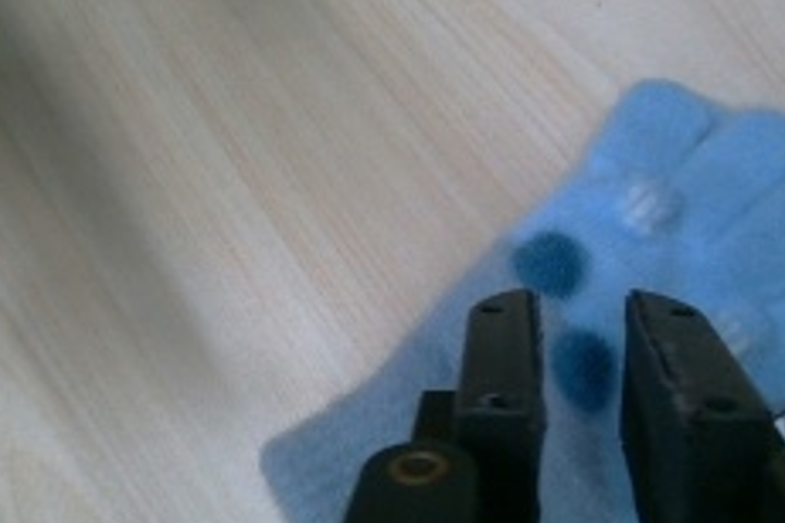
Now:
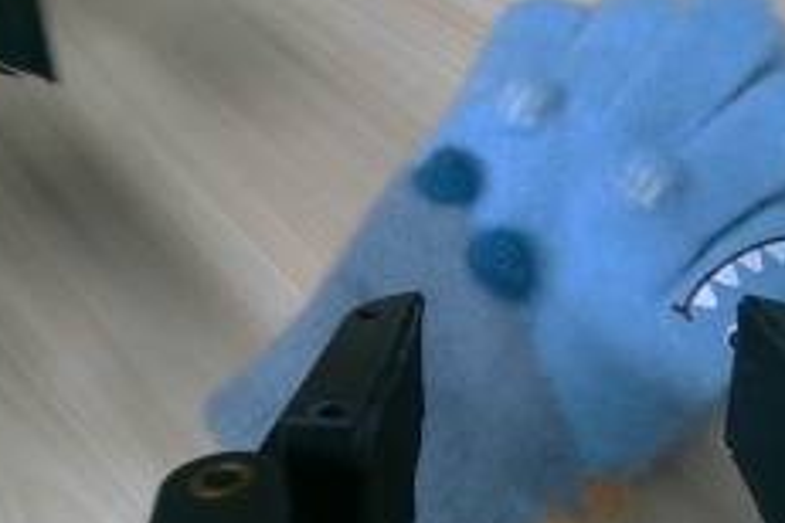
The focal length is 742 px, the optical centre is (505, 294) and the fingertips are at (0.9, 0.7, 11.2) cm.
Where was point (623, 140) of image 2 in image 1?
[724, 282]
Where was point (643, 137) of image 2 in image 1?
[743, 283]
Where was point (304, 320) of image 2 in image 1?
[377, 388]
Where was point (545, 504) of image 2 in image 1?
out of view
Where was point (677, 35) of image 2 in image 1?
out of view
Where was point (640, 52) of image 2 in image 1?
[764, 191]
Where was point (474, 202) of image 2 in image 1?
[571, 294]
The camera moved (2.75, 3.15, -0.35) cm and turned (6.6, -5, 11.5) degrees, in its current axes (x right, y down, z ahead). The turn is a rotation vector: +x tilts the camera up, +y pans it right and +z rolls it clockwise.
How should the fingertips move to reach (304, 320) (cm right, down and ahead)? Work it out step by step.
Match in image 1: (377, 388)
Lens distortion: small
Corrected for the turn = (377, 388) rotated by (-6.6, 5, -11.5) degrees = (470, 492)
Disparity in y = 492 - 320 = 172 px
Pixels from centre = 492 - 294 = 198 px
Depth = (focal length * move down - pixels from centre * move ahead) / disparity = (742 * 3.15 - 198 * (-0.35)) / 172 = (2337.3 - (-69.3)) / 172 = 2406.6 / 172 = 14.0 cm
Right of the camera = (x - centre x) * depth / focal length = (304 - 505) * 14.0 / 742 = -3.8 cm
Down from the camera = (y - centre y) * depth / focal length = (320 - 294) * 14.0 / 742 = 0.5 cm
Offset = (right, down, depth) - fingertips = (-3.8, 0.5, 14.0) - (0.9, 0.7, 11.2) = (-4.7, -0.2, 2.8) cm
Is that point where the fingertips would close? no
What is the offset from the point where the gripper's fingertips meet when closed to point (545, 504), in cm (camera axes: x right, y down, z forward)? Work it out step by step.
Match in image 1: out of view, so can't triangulate
Depth: about 13.1 cm
Right of the camera = (x - centre x) * depth / focal length = (545 - 505) * 13.1 / 742 = 0.7 cm
Down from the camera = (y - centre y) * depth / focal length = (504 - 294) * 13.1 / 742 = 3.7 cm
Offset = (right, down, depth) - fingertips = (0.7, 3.7, 13.1) - (0.9, 0.7, 11.2) = (-0.2, 3.0, 1.9) cm
Is that point where the fingertips would close? no
